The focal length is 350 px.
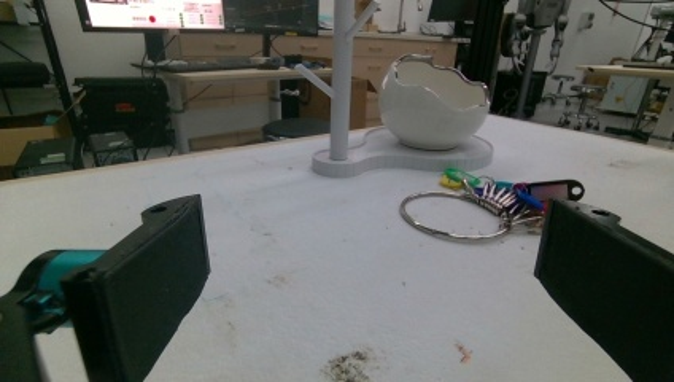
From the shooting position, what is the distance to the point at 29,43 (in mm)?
2226

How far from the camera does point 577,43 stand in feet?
11.874

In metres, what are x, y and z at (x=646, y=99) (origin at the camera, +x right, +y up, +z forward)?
(2.745, 0.814, 3.043)

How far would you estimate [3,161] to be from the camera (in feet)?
5.724

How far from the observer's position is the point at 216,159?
1.336 ft

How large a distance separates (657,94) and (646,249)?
410.7 cm

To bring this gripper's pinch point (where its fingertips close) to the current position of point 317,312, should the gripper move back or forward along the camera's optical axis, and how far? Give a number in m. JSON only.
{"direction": "forward", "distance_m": 0.072}

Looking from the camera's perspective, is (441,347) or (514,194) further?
(514,194)

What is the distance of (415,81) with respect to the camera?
45.3 cm

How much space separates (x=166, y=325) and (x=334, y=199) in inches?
9.78

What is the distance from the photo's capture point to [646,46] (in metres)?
3.230

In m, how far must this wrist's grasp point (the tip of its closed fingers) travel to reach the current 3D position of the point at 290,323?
0.095

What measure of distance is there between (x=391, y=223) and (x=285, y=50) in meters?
2.220

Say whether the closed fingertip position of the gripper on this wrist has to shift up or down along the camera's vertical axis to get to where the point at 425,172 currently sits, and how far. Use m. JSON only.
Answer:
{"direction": "up", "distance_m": 0.028}

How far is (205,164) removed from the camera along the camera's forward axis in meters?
0.391

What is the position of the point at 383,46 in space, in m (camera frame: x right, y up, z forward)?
(0.362, 1.120, 2.677)

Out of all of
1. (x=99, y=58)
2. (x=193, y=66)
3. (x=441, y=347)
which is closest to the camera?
(x=441, y=347)

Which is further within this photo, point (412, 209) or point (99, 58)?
point (99, 58)

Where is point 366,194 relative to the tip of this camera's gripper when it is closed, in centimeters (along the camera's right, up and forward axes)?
(1.8, 0.4, 21.6)

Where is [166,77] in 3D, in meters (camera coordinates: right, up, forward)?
(-0.718, 0.478, 1.439)

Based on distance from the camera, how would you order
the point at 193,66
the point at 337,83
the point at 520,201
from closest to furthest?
the point at 520,201 < the point at 337,83 < the point at 193,66

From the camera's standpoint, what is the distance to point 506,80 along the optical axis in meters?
3.322

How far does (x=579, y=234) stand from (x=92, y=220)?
31.2 cm

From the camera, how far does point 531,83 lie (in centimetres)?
336.8

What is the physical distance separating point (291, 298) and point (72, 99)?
279.1cm

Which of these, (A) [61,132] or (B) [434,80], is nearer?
(B) [434,80]

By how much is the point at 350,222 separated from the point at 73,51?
2.966m
